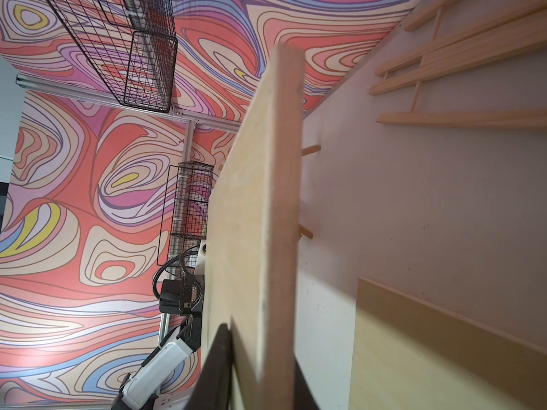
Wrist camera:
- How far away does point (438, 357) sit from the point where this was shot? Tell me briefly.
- The z-distance from the camera to point (438, 357) is 27.6 centimetres.
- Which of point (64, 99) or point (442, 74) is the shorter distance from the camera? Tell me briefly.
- Weighing point (64, 99) against point (442, 74) for camera distance, the nearer is point (442, 74).
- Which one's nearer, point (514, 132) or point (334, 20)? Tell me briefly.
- Between point (514, 132) and point (334, 20), the one that comes first in depth is point (514, 132).
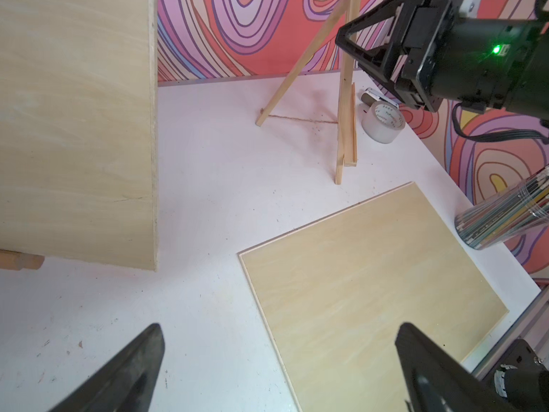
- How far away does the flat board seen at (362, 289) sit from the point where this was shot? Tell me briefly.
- The z-distance from the camera to the flat board seen at (362, 289) is 40.9 centimetres.
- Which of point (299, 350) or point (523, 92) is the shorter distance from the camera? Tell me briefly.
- Weighing point (299, 350) against point (523, 92) for camera distance, the nearer is point (523, 92).
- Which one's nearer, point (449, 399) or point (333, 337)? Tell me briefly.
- Between point (449, 399) and point (333, 337), the one that comes first in depth is point (449, 399).
